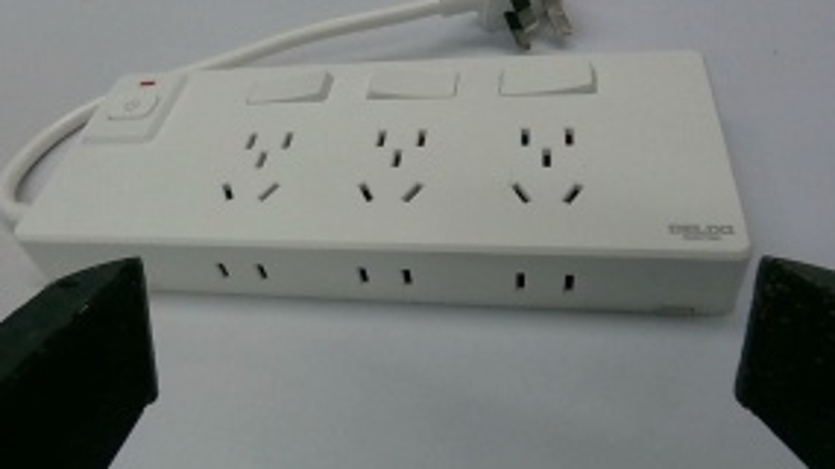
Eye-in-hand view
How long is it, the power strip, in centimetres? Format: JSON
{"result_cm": 21.0}
